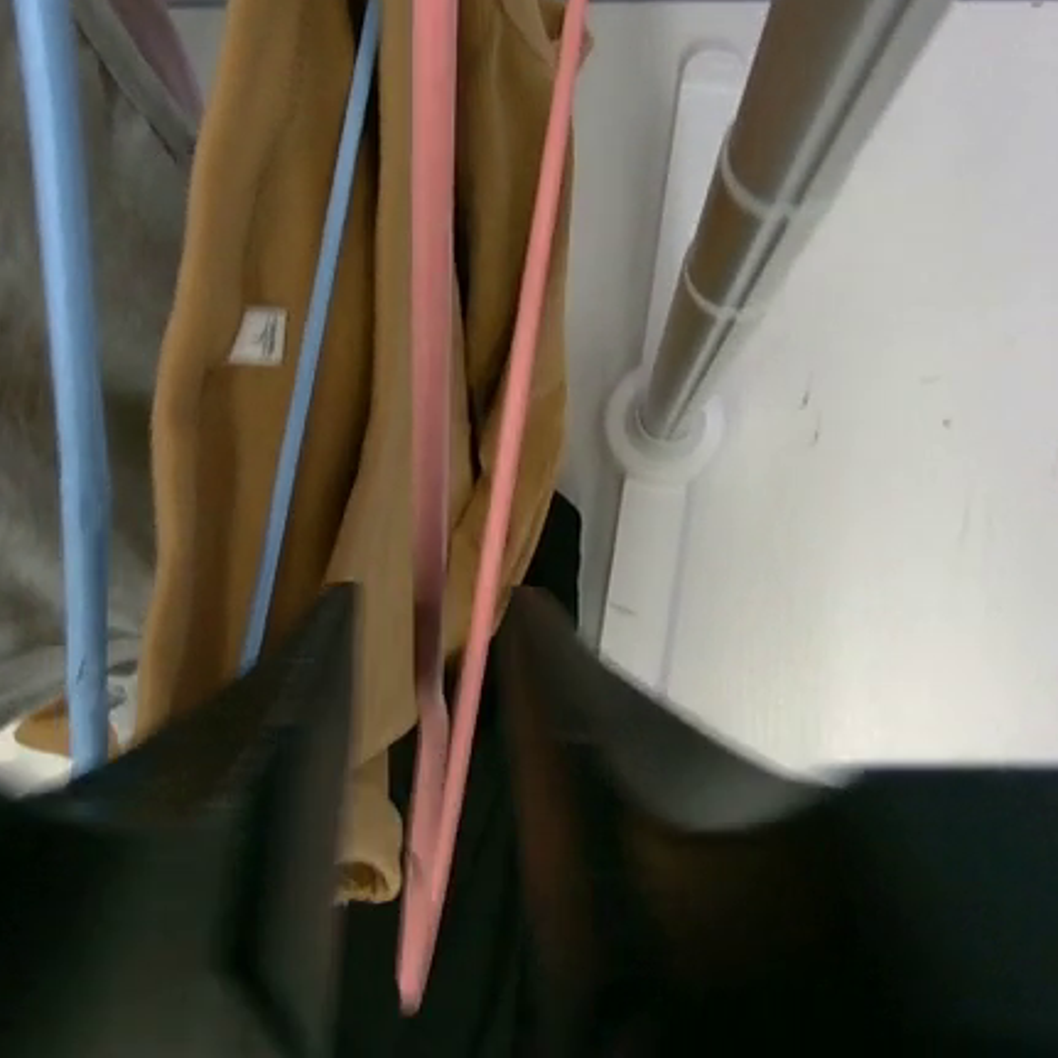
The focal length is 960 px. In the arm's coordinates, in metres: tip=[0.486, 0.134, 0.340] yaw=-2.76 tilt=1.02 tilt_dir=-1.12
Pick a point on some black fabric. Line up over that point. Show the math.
Black fabric: at (477, 1010)
Going straight down, the gripper lands at: (515, 614)
Error right in the picture ≈ -0.020 m
Error up in the picture ≈ -0.175 m
Picture right, in the arm's axes = (cos(yaw), sin(yaw)) = (cos(-2.76), sin(-2.76)) = (-0.928, -0.372)
Picture up, in the arm's axes = (-sin(yaw), cos(yaw)) = (0.372, -0.928)
Move = error right * picture right + error up * picture up = -0.020 * (-0.928, -0.372) + (-0.175) * (0.372, -0.928) = (-0.047, 0.170) m
Target = tip + move = (0.486, 0.134) + (-0.047, 0.170) = (0.439, 0.304) m
Length of the move = sqrt((-0.047)^2 + 0.170^2) = 0.176 m
Lined up before the move (within 0.02 m)? 0.176 >= 0.02, so no
